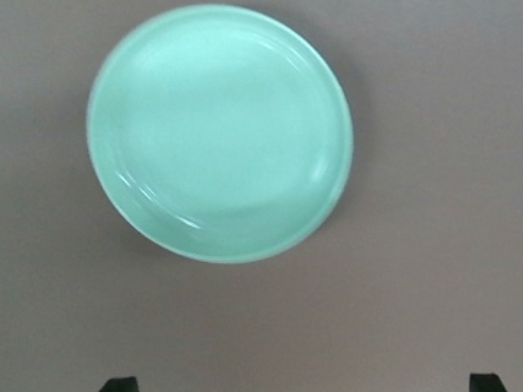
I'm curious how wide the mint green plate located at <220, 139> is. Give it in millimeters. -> It measures about 199 mm.
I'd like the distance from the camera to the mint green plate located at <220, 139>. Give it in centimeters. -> Maybe 44.6 cm.
